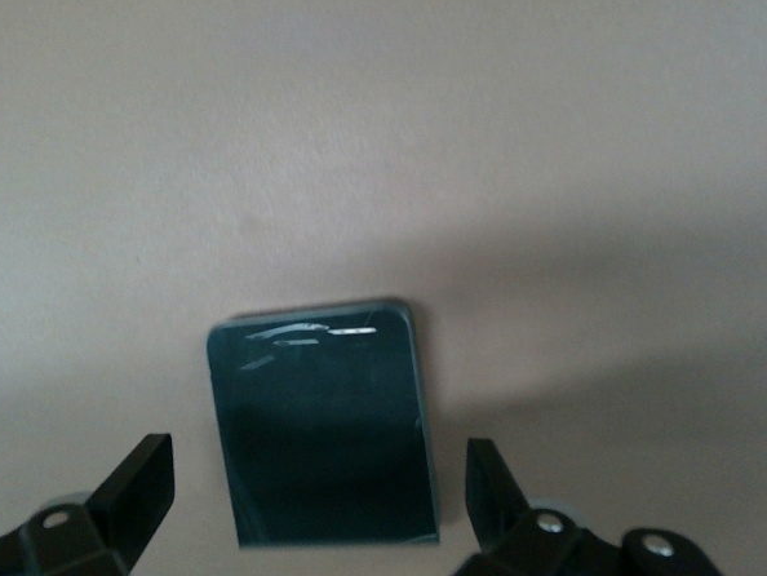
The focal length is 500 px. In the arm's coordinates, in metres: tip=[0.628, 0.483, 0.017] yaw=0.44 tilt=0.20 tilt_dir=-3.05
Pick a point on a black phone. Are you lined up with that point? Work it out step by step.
Black phone: at (322, 422)
Going straight down, the gripper lands at: (329, 440)
Offset right in the image ~ -0.002 m
Offset up in the image ~ 0.005 m
Image right, in the arm's axes = (cos(yaw), sin(yaw)) = (cos(0.44), sin(0.44)) = (0.905, 0.426)
Image up, in the arm's axes = (-sin(yaw), cos(yaw)) = (-0.426, 0.905)
Move = offset right * image right + offset up * image up = -0.002 * (0.905, 0.426) + 0.005 * (-0.426, 0.905) = (-0.004, 0.004) m
New position = tip + move = (0.628, 0.483) + (-0.004, 0.004) = (0.624, 0.487) m
Length of the move = sqrt((-0.004)**2 + 0.004**2) = 0.006 m
Lined up (within 0.02 m)? 0.006 < 0.02, so yes
